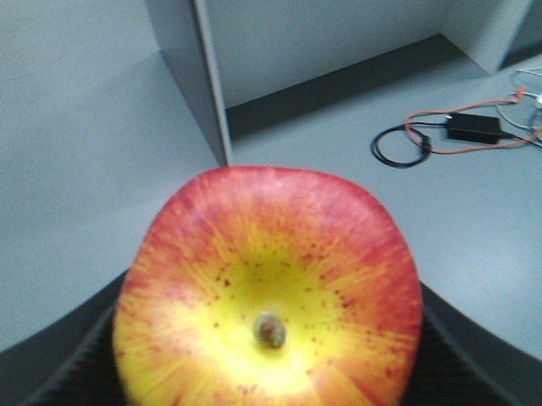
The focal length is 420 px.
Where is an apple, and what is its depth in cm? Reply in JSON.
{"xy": [268, 288], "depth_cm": 8.6}
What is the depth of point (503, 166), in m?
1.405
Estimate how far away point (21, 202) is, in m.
1.389
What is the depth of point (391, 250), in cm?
8.8
